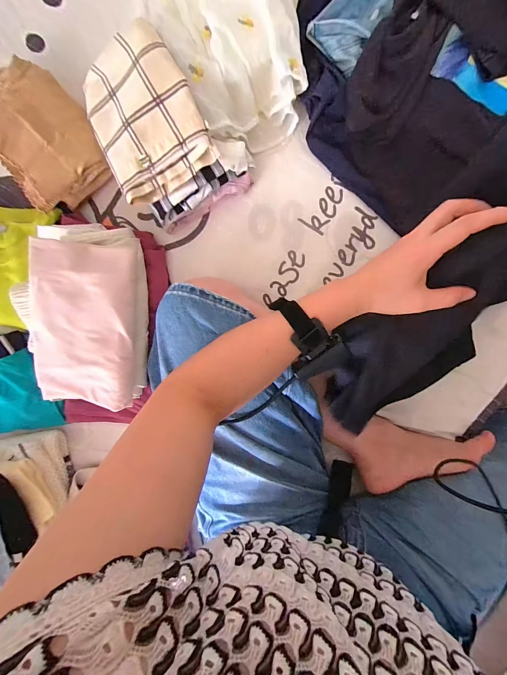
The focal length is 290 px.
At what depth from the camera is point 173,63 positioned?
355 mm

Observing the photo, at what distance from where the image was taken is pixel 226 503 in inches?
15.67

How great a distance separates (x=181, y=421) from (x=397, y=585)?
0.242 metres

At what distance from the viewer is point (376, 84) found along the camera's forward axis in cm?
37.3

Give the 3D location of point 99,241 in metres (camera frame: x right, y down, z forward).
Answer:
(-0.219, -0.136, 0.414)

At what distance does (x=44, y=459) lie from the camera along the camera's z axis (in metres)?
0.469

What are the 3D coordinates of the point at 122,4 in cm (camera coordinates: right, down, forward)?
(-19.1, -48.6, 42.6)

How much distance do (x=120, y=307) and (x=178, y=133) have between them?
0.743 ft

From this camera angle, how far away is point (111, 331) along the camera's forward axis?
1.297 feet

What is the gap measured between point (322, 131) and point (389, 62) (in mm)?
102

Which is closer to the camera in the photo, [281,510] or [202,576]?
[202,576]

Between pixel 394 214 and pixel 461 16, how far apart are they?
25.2cm

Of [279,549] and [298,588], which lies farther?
[279,549]

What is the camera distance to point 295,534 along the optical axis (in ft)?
0.929

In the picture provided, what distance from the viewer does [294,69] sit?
0.378m

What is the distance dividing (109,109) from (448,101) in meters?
0.449

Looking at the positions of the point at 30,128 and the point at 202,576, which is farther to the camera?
the point at 30,128

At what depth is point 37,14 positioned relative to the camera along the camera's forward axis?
0.447 metres

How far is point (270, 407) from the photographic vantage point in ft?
1.229

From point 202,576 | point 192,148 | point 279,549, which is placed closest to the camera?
point 202,576

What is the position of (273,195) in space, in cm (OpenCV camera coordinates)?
(3.1, -21.6, 44.3)

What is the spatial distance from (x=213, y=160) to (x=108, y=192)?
0.673 ft

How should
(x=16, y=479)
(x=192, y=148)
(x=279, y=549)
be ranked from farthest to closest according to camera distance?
(x=16, y=479) > (x=192, y=148) > (x=279, y=549)
